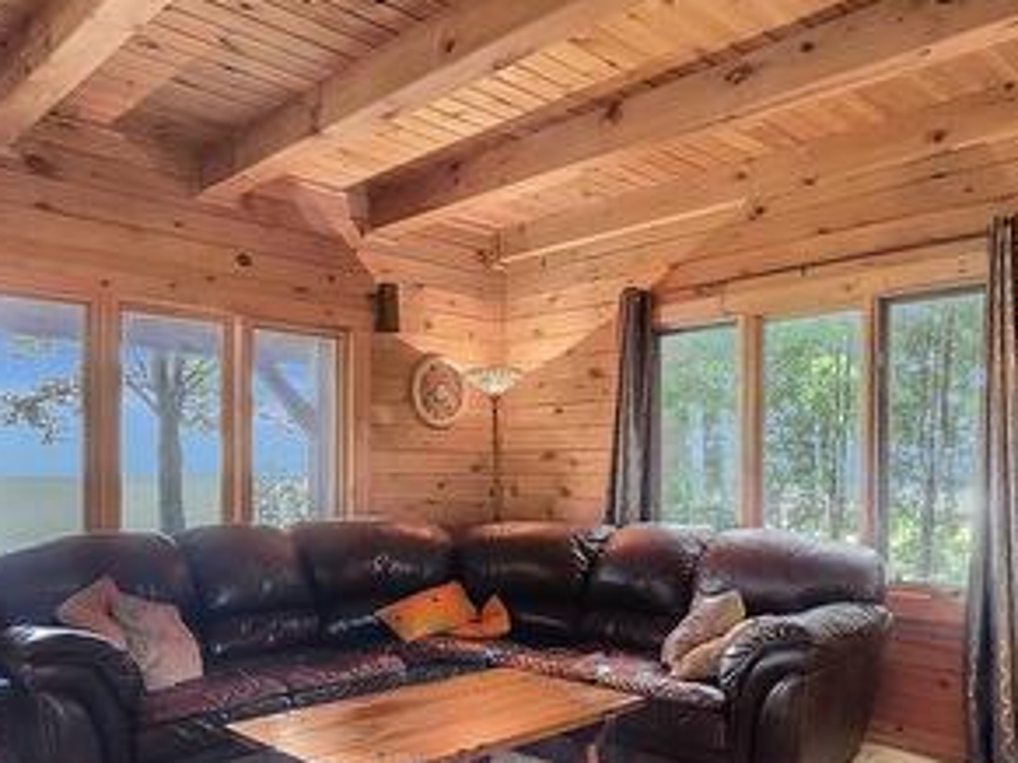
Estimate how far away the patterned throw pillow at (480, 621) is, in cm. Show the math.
Edges: (452, 633), (510, 633)
Real size ~ 28.1 cm
Apparent size = 510 - 452 = 58 px
Focal length ~ 920 px
Depth = focal length * real size / apparent size = 920 * 28.1 / 58 = 445.7 cm
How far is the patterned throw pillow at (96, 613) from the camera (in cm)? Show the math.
Edges: (107, 576), (107, 642)
Real size ~ 24.4 cm
Apparent size = 642 - 576 = 66 px
Depth = focal length * real size / apparent size = 920 * 24.4 / 66 = 340.1 cm
